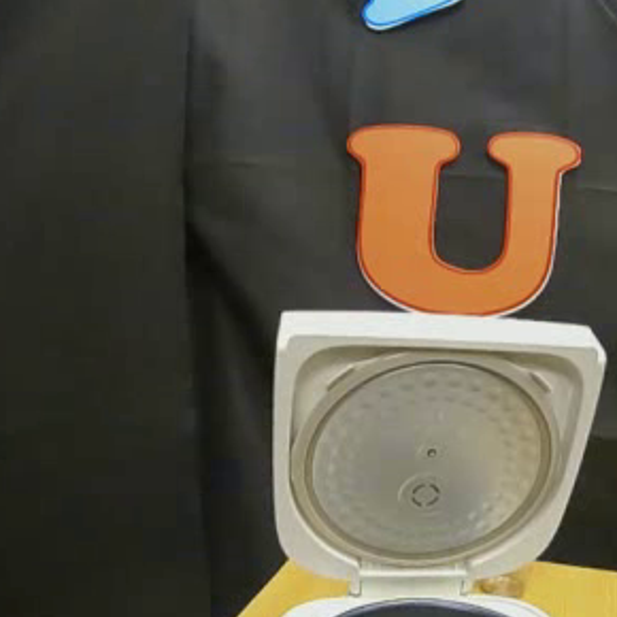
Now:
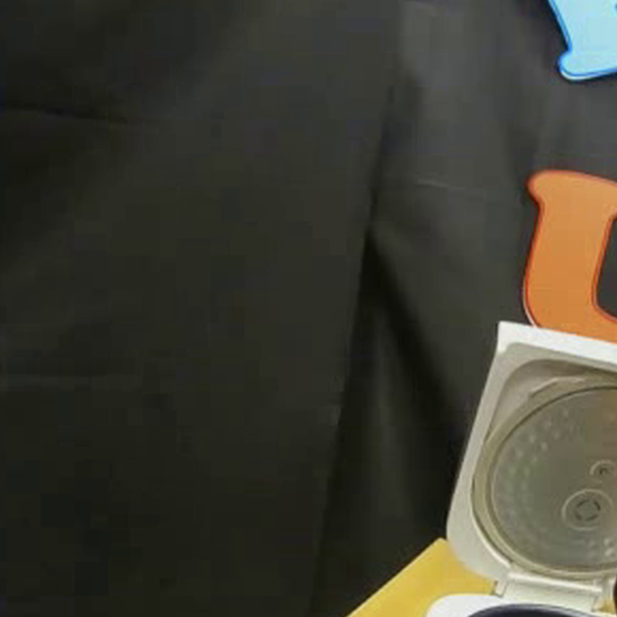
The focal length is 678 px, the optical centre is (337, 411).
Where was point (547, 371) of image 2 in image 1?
[341, 358]
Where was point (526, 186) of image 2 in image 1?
[345, 146]
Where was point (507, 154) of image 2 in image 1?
[321, 117]
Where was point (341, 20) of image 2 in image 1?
[125, 9]
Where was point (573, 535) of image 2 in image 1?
[418, 522]
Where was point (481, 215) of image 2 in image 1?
[303, 185]
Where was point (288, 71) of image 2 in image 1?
[73, 72]
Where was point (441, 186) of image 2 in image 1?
[255, 162]
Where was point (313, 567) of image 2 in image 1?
[209, 568]
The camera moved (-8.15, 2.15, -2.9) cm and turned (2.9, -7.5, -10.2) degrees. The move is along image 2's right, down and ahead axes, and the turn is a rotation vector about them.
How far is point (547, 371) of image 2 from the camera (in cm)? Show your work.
Same point in image 1: (341, 358)
Lens distortion: too large to triangulate
Depth ≈ 44.6 cm
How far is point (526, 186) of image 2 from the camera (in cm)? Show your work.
Same point in image 1: (345, 146)
Lens distortion: too large to triangulate
Depth ≈ 89.3 cm
